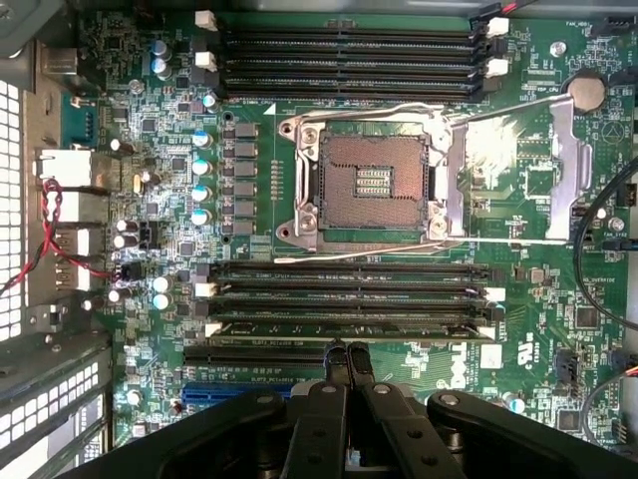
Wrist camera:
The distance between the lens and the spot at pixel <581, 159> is 15 centimeters.
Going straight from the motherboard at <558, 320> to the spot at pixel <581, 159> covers 11 centimeters.
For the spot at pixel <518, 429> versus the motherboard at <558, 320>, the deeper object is the motherboard at <558, 320>.
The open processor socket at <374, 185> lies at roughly 21 centimeters from the camera.
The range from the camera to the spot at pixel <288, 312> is 21 centimeters.
